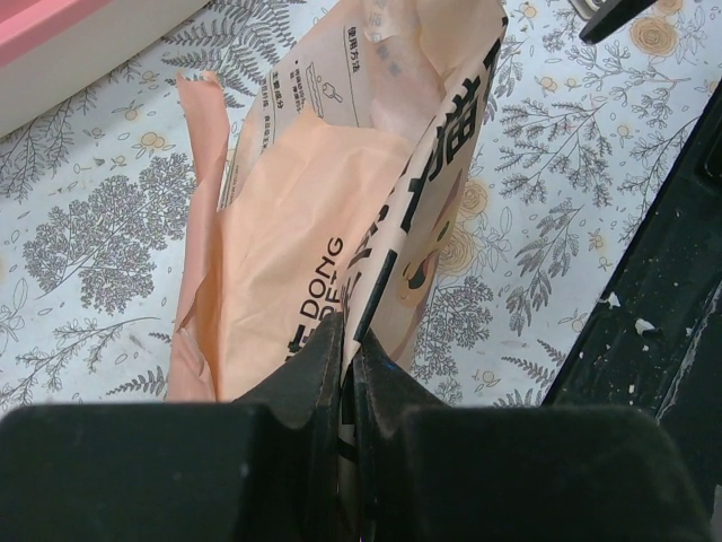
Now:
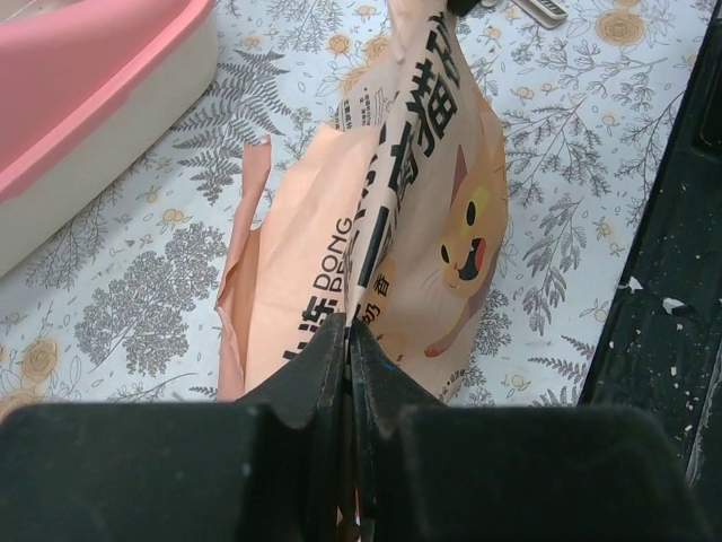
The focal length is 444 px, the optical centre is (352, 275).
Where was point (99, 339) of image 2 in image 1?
[52, 264]
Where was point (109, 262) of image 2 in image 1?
[73, 179]
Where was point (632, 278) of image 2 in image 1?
[612, 294]
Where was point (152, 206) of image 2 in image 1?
[130, 124]
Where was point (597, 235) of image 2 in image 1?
[589, 246]
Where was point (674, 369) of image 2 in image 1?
[632, 387]
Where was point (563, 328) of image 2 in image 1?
[540, 332]
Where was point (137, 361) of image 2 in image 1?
[93, 295]
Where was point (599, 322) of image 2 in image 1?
[575, 332]
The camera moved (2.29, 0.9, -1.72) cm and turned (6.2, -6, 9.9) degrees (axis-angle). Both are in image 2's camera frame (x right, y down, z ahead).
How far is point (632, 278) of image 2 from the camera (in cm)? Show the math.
Same point in image 1: (612, 294)
Lens distortion: small
With the camera's turn undone = (612, 294) rotated by (-6.2, 6, -9.9) degrees = (684, 292)
Disparity in x = 684 − 632 = 52 px
Pixels from centre = 684 − 352 = 332 px
Depth = (focal length × move right − pixels from centre × move ahead) / disparity = (444 × 2.29 − 332 × (-1.72)) / 52 = (1016.76 − (-571.04)) / 52 = 1587.8 / 52 = 30.5 cm
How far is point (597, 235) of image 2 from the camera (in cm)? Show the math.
Same point in image 1: (589, 246)
Lens distortion: small
With the camera's turn undone = (589, 246) rotated by (-6.2, 6, -9.9) degrees = (645, 247)
Disparity in x = 645 − 597 = 48 px
Pixels from centre = 645 − 352 = 293 px
Depth = (focal length × move right − pixels from centre × move ahead) / disparity = (444 × 2.29 − 293 × (-1.72)) / 48 = (1016.76 − (-503.96)) / 48 = 1520.72 / 48 = 31.7 cm
